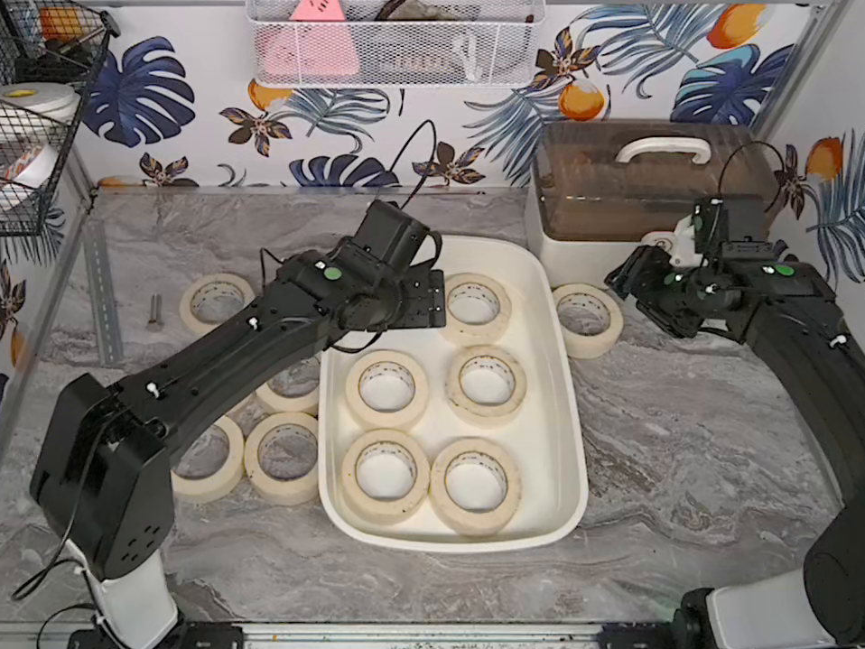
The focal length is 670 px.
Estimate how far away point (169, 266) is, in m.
1.13
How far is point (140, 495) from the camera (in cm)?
45.3
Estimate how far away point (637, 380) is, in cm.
99.6
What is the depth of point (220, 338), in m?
0.54
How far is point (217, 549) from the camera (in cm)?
84.3
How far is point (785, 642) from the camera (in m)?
0.55
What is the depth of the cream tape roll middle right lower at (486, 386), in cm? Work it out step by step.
True span ≈ 11.1 cm
Edge pixels: (458, 357), (514, 414)
Apparent span = sqrt((514 - 458)^2 + (414 - 357)^2) = 80 px
Depth = focal length * true span / apparent span = 670 * 11.1 / 80 = 93.0 cm
